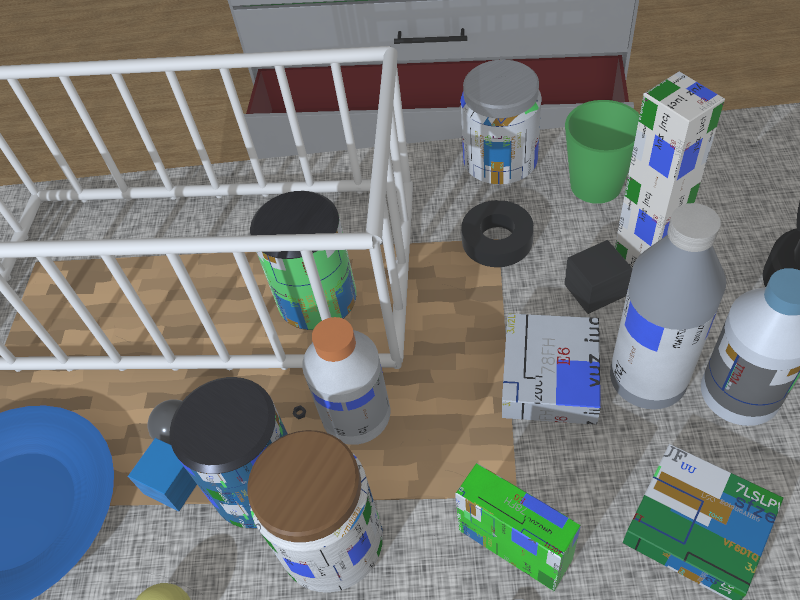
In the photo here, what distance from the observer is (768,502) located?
557 mm

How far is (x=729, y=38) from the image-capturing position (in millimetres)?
2183

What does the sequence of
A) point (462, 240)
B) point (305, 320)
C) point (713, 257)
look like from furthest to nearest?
1. point (462, 240)
2. point (305, 320)
3. point (713, 257)

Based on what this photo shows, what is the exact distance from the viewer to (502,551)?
56.5cm

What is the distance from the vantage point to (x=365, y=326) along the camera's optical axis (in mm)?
711

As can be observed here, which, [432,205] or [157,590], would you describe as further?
[432,205]

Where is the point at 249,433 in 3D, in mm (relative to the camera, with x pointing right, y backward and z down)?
(-102, -533, 90)

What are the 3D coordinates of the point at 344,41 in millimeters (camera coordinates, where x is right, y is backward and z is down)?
(-121, -1724, -564)

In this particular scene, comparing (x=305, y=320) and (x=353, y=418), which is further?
(x=305, y=320)

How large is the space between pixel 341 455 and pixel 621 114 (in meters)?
0.437

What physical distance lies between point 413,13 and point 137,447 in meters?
1.256

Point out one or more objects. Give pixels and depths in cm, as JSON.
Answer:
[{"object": "block", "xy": [597, 276], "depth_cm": 67.0}]

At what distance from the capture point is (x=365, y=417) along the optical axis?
612 mm

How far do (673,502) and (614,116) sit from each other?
36.9cm

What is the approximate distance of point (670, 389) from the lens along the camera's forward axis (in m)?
0.612

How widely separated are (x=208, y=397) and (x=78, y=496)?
171 mm

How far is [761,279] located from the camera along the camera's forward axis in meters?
0.701

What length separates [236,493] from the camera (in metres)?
0.550
